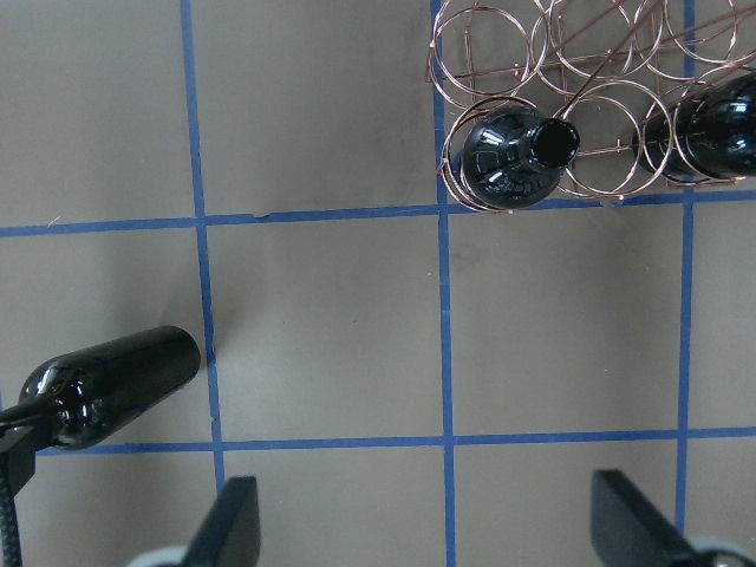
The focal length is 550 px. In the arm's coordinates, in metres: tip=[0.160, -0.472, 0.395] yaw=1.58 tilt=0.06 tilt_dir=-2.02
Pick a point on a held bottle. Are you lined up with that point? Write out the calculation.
Held bottle: at (112, 383)
Spot straight below the gripper: (416, 315)
Gap right in the image ~ -0.230 m
Gap up in the image ~ -0.030 m
Image right, in the arm's axes = (cos(yaw), sin(yaw)) = (cos(1.58), sin(1.58)) = (-0.009, 1.000)
Image up, in the arm's axes = (-sin(yaw), cos(yaw)) = (-1.000, -0.009)
Move = gap right * image right + gap up * image up = -0.230 * (-0.009, 1.000) + (-0.030) * (-1.000, -0.009) = (0.032, -0.230) m
Goal = tip + move = (0.160, -0.472) + (0.032, -0.230) = (0.192, -0.702) m
Distance to move = sqrt(0.032**2 + (-0.230)**2) = 0.232 m
Lined up (within 0.02 m)? 0.232 >= 0.02, so no
